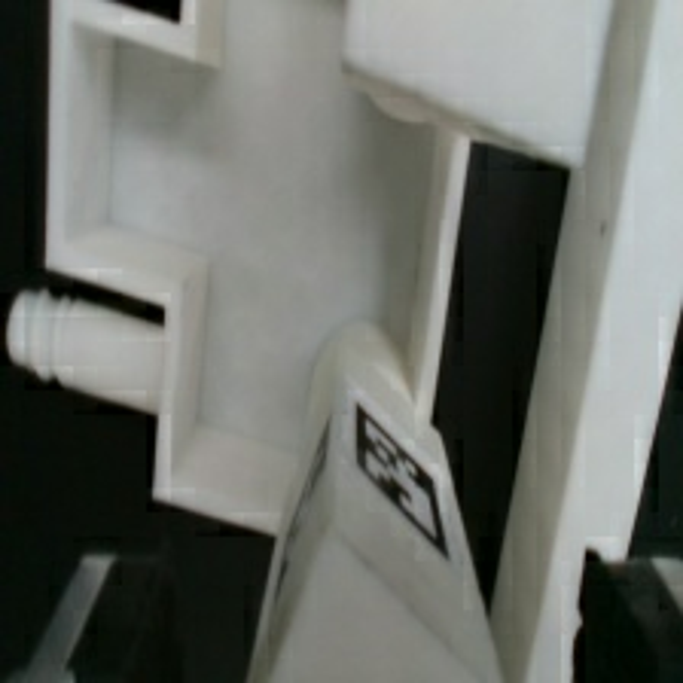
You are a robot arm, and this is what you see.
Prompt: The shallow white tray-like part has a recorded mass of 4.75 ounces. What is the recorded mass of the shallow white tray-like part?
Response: Its recorded mass is 4.75 ounces.

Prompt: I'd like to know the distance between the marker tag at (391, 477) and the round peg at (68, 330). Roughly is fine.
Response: 97 millimeters

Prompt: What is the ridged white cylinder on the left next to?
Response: It is next to the outer wall of the shallow white tray-like part.

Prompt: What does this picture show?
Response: A close-up view of several white parts, including a shallow walled piece and a long piece with black-and-white markers, against a dark background, with dark gripper fingers at the bottom corners.

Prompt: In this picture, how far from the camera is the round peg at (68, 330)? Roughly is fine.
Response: 136 millimeters

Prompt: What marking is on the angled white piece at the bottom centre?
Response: A black-and-white square code pattern

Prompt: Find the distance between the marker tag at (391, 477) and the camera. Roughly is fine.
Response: 96 millimeters

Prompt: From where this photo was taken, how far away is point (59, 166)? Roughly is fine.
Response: 122 millimeters

